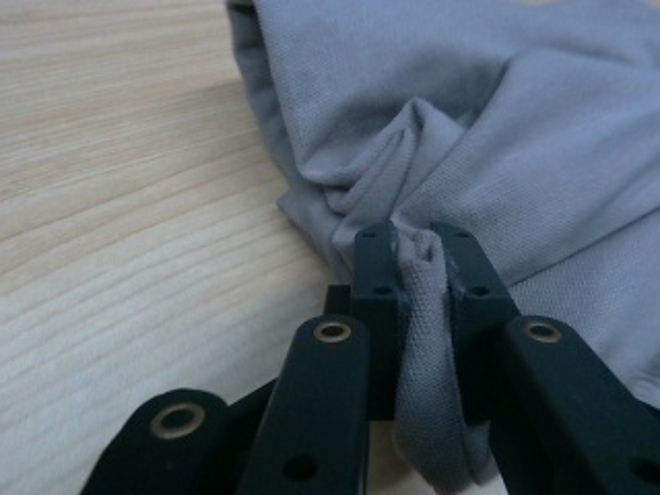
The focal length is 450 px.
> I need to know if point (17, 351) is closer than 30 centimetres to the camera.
yes
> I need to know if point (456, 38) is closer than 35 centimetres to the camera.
yes
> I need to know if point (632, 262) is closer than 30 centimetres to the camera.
yes
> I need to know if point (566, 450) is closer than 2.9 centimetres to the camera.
no
